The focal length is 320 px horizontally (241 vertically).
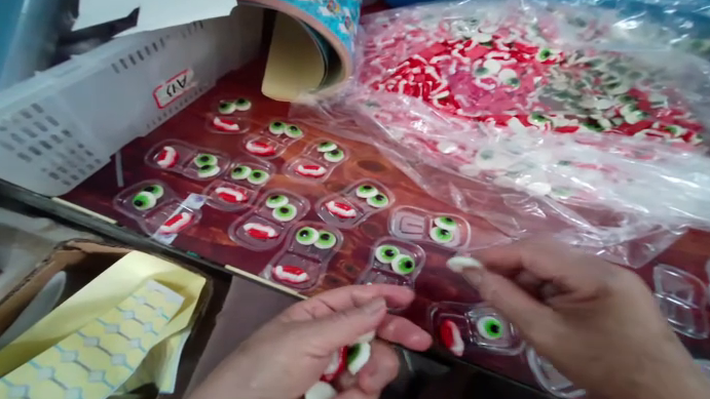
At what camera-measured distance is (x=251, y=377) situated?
6.49 inches

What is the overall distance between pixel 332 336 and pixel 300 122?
0.283 meters

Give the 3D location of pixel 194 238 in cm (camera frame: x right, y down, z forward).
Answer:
(-14.1, 4.5, 27.9)

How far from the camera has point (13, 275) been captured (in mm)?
579

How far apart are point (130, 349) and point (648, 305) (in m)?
0.553

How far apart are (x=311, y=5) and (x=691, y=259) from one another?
50.8cm

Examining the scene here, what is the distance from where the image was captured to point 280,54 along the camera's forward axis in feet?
1.322

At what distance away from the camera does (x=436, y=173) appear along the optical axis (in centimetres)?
33.4

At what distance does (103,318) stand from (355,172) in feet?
1.606

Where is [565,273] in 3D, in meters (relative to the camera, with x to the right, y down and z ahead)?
(0.104, 0.048, 0.172)

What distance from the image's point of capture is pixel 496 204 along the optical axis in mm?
332

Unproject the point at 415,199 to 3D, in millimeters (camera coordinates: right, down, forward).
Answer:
(61, -1, 339)

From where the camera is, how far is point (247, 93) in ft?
1.209

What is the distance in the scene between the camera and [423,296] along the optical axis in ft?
0.939

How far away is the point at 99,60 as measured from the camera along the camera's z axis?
199 mm

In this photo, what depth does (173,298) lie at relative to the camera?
46.7 centimetres

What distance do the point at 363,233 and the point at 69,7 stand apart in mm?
384

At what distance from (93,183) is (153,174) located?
5.7 centimetres
